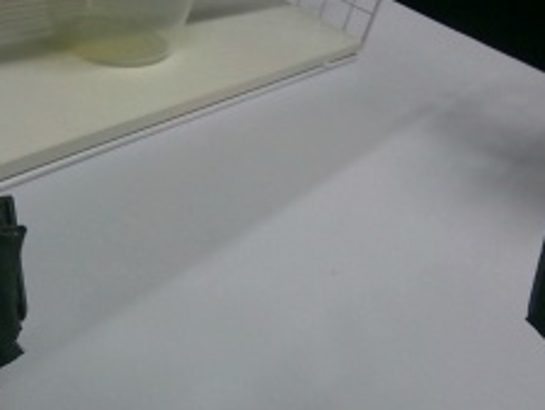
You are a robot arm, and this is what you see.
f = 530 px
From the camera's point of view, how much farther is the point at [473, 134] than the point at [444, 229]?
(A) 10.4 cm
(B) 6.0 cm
A
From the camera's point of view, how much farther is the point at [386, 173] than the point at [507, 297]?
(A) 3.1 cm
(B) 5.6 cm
B
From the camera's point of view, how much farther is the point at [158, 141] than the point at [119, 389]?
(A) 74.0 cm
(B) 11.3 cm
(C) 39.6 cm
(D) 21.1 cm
B
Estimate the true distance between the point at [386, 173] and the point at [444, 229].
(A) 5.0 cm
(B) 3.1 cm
A
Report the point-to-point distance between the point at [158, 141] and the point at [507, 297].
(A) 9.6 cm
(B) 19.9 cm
B
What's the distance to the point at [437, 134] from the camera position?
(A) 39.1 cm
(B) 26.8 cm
A
